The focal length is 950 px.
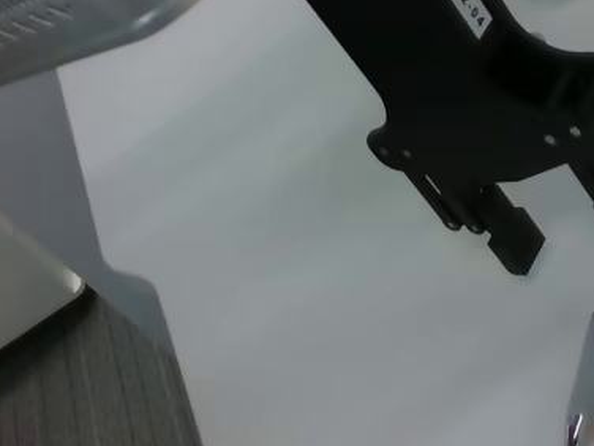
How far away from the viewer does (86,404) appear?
1.735m

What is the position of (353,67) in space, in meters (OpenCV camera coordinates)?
(0.031, -0.088, 0.537)

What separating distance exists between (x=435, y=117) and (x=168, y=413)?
1.387 metres

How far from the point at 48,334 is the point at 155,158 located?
1.435 metres

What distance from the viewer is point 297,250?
1.495 feet

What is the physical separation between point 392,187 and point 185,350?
123 millimetres

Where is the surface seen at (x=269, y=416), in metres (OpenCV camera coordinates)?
(-0.011, 0.079, 0.395)

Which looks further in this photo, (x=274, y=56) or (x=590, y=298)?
(x=274, y=56)

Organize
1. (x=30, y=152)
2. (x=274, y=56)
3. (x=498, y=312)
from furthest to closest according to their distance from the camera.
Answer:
1. (x=30, y=152)
2. (x=274, y=56)
3. (x=498, y=312)

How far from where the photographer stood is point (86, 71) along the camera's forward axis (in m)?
0.730

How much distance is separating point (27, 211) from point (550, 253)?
2.254 ft

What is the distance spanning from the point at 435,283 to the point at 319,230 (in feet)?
0.272

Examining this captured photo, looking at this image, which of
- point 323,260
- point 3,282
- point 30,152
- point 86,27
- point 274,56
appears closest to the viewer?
point 86,27

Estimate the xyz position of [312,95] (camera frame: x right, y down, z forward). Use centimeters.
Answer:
(0.8, -7.2, 54.0)

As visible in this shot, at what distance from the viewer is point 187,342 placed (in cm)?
45.7

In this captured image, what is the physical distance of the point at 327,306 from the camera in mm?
419

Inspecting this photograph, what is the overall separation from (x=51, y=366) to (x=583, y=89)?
1724 millimetres

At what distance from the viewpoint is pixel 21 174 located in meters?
0.934

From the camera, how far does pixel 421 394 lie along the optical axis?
35.8cm

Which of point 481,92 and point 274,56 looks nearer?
point 481,92

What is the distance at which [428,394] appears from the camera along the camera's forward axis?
35.6 cm

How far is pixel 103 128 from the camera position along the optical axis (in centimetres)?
65.4

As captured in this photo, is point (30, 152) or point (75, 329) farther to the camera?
point (75, 329)
